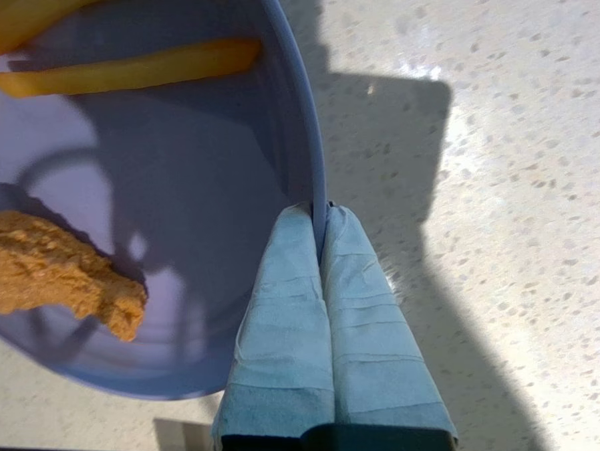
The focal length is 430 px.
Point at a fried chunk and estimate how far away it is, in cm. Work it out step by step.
Location: (37, 271)
Edges: (35, 308), (53, 223)
Size in pixels = sqrt((53 - 35)^2 + (308 - 223)^2) = 87 px
Real size ≈ 3.6 cm
Depth = focal length * real size / size in pixels = 430 * 3.6 / 87 = 17.8 cm
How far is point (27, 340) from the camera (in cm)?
20.2
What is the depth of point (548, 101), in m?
0.144
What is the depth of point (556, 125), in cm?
14.7
